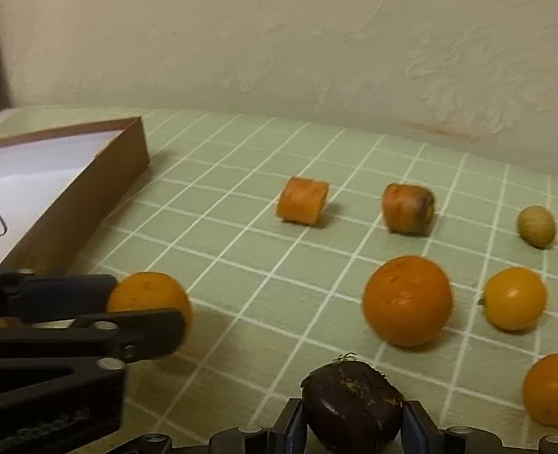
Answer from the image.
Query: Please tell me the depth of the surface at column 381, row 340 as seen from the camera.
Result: 8.1 inches
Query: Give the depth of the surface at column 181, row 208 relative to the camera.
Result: 12.7 inches
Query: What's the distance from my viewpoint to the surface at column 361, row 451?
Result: 4.8 inches
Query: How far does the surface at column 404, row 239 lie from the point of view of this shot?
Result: 10.7 inches
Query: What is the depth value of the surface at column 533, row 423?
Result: 6.2 inches
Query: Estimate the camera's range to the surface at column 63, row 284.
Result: 6.7 inches
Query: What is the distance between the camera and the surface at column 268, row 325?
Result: 8.7 inches
